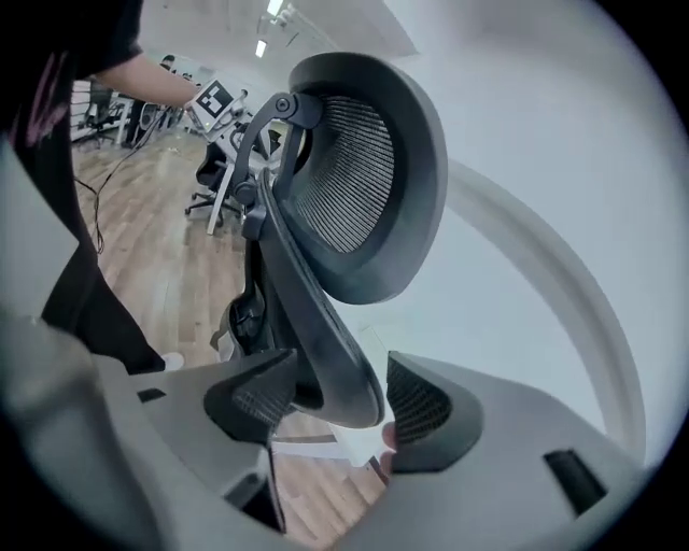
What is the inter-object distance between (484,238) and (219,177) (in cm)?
225.6

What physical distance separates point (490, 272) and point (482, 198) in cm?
37.2

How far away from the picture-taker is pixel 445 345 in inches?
26.92

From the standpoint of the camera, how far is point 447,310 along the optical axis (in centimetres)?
70.1

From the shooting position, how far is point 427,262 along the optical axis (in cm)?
79.7

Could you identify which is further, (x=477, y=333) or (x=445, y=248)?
(x=445, y=248)

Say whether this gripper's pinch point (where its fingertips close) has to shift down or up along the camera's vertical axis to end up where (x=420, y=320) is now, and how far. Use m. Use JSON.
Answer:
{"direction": "down", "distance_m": 0.183}

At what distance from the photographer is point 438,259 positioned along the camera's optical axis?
2.471ft

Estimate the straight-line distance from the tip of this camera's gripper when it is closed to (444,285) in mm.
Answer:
787

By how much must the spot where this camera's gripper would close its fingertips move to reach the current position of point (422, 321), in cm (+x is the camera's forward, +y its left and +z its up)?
(65.0, -39.3, -18.9)

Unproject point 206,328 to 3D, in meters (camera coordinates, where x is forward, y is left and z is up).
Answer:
(0.904, 0.981, -0.391)

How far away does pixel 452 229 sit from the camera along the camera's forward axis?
2.365 ft

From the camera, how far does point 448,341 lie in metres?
0.677

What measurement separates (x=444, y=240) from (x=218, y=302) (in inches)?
62.50

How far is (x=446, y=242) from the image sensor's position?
736 mm

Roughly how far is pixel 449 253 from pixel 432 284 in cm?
17.8

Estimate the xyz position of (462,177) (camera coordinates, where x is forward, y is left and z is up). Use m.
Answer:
(0.651, -0.593, 0.490)

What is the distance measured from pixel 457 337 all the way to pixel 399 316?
297 mm

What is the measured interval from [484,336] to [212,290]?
180.7 cm

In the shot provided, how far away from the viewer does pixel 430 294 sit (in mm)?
768

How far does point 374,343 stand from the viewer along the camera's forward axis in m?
0.652

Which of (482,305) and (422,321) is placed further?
(422,321)

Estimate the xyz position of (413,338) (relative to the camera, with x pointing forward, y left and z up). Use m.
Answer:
(0.745, -0.340, -0.326)
